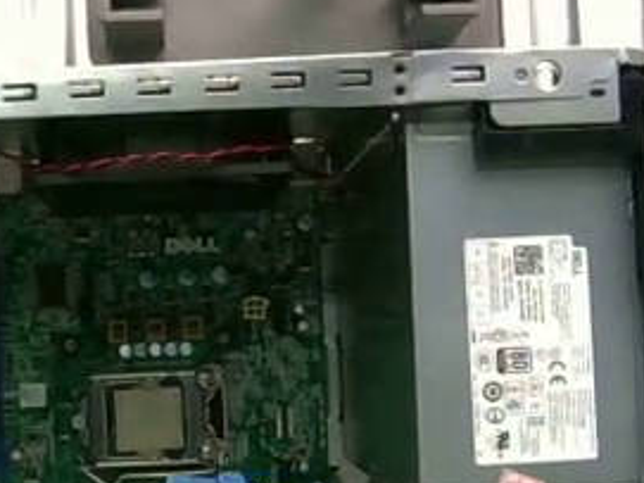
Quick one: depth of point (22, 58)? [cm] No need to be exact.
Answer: The depth is 47 cm.
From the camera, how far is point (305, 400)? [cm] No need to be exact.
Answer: It's 46 cm away.
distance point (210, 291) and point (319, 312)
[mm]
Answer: It comes to 55 mm.
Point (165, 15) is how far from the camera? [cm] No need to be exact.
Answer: Around 48 cm.
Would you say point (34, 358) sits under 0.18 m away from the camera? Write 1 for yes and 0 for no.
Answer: 0
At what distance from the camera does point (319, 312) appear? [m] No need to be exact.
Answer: It's about 0.47 m away.
